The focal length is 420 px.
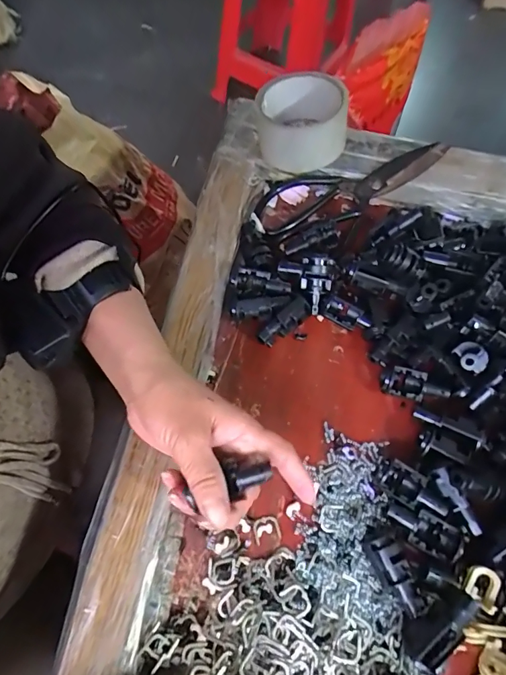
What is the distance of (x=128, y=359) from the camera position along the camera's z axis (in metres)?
0.26

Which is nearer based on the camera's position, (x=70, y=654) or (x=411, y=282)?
(x=70, y=654)

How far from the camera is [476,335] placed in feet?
1.10

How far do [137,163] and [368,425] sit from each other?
2.006 feet

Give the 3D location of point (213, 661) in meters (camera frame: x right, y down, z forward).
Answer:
(-0.025, 0.205, 0.265)

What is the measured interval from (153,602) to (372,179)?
1.300 ft

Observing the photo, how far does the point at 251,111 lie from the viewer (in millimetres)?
445

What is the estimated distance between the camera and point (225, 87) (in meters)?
1.73

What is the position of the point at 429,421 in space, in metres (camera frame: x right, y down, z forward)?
(0.141, 0.067, 0.334)

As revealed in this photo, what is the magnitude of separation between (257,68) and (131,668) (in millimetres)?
1628

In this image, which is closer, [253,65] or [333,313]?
[333,313]

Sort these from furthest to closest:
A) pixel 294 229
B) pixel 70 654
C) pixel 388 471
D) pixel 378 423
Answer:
pixel 294 229 → pixel 378 423 → pixel 388 471 → pixel 70 654

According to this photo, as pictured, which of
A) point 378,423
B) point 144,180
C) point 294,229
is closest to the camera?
point 378,423

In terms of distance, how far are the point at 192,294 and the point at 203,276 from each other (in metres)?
0.02

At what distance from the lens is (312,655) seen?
0.868ft

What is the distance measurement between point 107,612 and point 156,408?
0.14 metres

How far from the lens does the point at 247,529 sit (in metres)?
0.30

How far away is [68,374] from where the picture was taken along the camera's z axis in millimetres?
424

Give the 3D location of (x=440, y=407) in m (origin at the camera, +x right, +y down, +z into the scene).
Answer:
(0.152, 0.057, 0.338)

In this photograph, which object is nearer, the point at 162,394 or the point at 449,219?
the point at 162,394

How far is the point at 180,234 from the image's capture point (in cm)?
89.7

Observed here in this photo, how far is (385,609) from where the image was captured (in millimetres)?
280

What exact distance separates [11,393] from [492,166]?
49.8cm
